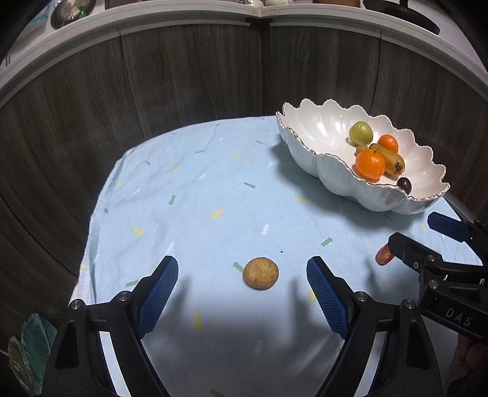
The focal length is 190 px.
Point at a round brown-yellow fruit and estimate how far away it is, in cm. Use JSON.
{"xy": [261, 272], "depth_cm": 13.4}
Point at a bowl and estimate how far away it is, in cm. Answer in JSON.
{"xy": [308, 134], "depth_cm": 29.6}
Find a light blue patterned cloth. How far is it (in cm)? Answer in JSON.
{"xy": [198, 183], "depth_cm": 23.8}
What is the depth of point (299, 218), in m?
0.195
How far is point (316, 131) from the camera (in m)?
0.304
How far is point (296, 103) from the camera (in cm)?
52.3
